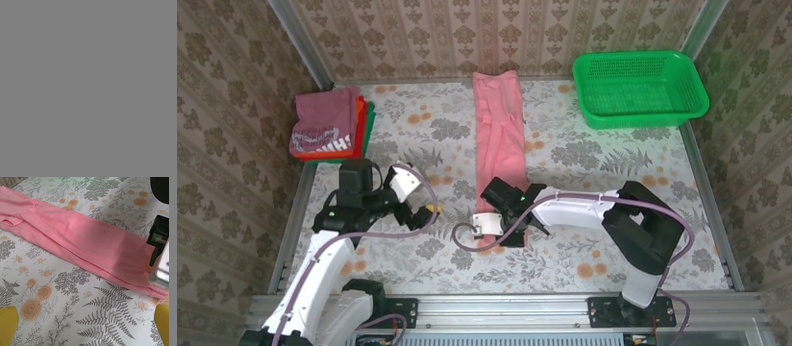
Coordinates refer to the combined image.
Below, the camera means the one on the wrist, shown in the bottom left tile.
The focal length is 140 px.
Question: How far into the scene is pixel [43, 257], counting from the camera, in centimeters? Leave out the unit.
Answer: 32.8

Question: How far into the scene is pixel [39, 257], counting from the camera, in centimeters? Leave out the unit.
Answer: 32.9

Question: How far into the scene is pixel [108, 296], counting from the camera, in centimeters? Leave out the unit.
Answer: 26.5

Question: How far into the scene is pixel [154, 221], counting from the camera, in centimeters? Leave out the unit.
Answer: 22.7

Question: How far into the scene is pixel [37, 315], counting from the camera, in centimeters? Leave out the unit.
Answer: 25.7

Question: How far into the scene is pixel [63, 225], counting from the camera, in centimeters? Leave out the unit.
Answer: 35.7

